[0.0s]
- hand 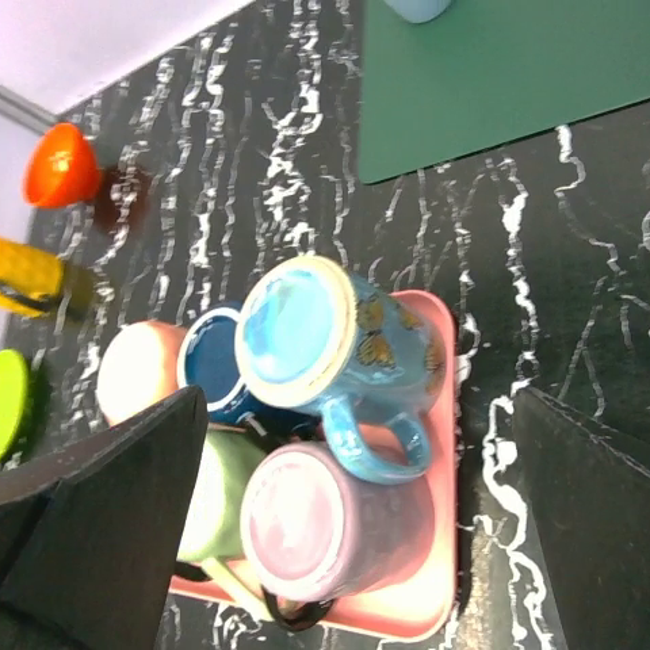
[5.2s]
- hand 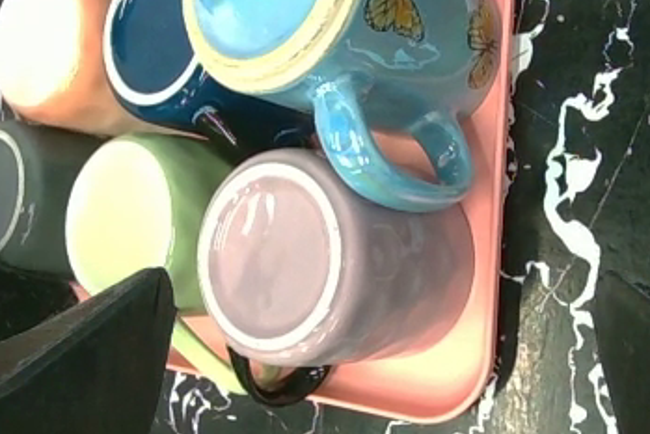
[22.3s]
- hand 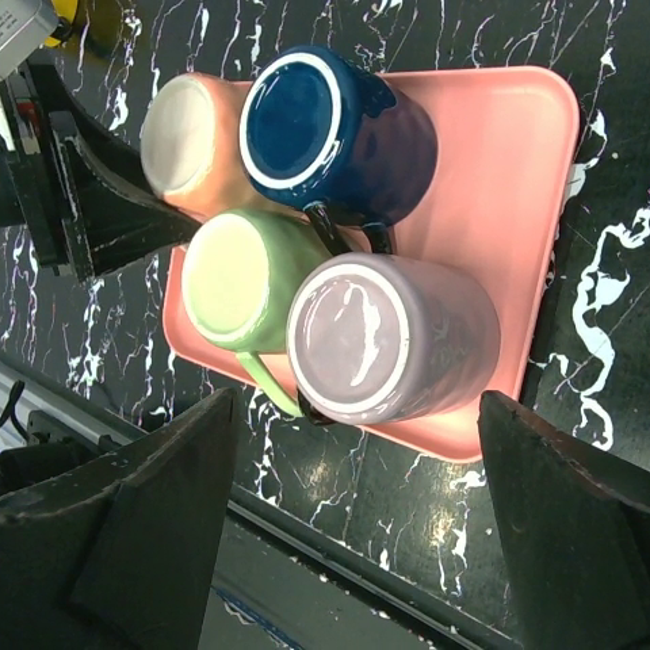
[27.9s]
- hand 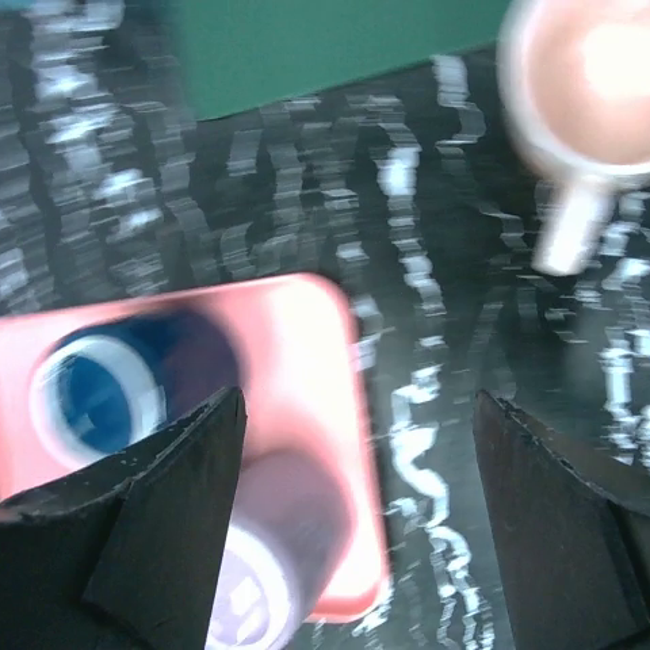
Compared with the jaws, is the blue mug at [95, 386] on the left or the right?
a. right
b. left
b
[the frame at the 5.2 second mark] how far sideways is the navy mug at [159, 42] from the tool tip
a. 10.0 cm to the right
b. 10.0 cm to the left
b
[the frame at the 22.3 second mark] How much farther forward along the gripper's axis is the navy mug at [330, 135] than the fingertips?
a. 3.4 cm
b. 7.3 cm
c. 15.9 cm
c
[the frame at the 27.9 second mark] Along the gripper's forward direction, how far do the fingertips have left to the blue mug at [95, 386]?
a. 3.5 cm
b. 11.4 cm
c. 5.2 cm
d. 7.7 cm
d
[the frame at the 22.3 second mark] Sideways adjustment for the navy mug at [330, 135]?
1.4 cm to the left.
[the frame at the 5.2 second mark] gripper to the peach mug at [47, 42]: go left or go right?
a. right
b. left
b
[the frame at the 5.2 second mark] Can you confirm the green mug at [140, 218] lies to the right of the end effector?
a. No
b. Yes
a
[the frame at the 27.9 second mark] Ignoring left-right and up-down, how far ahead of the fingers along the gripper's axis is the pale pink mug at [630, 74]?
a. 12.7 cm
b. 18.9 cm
b
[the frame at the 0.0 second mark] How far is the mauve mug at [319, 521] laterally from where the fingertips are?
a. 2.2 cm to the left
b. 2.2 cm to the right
a
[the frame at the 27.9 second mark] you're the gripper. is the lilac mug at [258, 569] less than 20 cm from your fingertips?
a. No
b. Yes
b
